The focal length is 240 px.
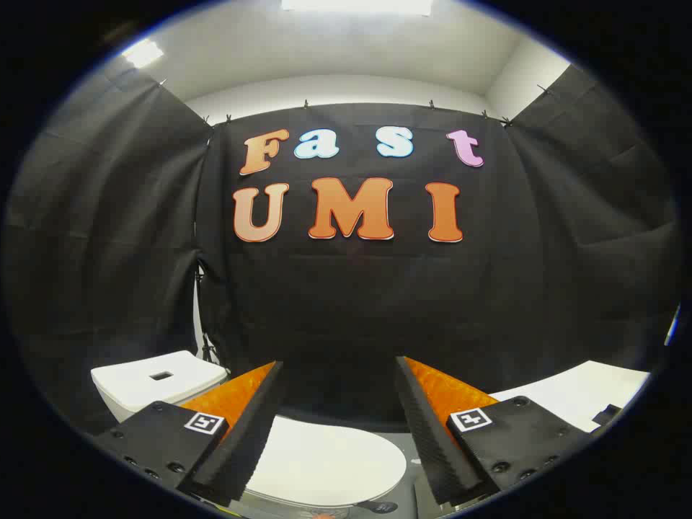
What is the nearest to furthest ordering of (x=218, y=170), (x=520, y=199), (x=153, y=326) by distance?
(x=153, y=326)
(x=520, y=199)
(x=218, y=170)

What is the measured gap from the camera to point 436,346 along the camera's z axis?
887 mm

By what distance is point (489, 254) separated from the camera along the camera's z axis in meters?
0.917

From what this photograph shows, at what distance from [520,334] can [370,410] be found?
2.715ft

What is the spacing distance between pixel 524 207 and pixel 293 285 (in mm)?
1223

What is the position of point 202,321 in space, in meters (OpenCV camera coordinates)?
(-0.807, 0.391, 1.117)

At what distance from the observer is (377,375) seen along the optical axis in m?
0.908

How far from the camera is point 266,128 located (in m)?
1.134

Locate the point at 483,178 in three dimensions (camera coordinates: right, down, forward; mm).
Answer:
(683, -470, 972)

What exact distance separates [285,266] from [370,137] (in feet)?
2.768

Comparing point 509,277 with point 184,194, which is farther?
point 184,194

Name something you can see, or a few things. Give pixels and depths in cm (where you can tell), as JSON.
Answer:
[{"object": "ceiling light", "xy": [357, 6]}, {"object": "black cloth wall", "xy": [350, 288], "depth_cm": 95.7}, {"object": "small square marker", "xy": [204, 422]}, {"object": "toilet lid", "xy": [328, 460]}, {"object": "white tank", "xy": [158, 381]}]

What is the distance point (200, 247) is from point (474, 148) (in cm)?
160.7

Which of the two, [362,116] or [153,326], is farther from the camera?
[362,116]

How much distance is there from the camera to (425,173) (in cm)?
99.3

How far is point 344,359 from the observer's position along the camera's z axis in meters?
0.935

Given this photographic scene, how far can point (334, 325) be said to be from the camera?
95.3cm

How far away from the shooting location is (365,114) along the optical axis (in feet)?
3.546
